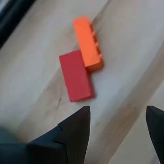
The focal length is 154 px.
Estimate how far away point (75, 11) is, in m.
0.23
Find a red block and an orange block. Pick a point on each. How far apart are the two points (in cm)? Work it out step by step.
Red block: pixel (75, 76), depth ≈ 18.8 cm
Orange block: pixel (88, 47), depth ≈ 19.0 cm
Difference across the image ≈ 4.0 cm
Depth difference = 19.0 − 18.8 = 0.2 cm
Total distance = √(difference across the image² + depth difference²) = √(4.0² + 0.2²) = 4.0 cm
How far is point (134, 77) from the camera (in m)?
0.21
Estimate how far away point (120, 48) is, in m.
0.22
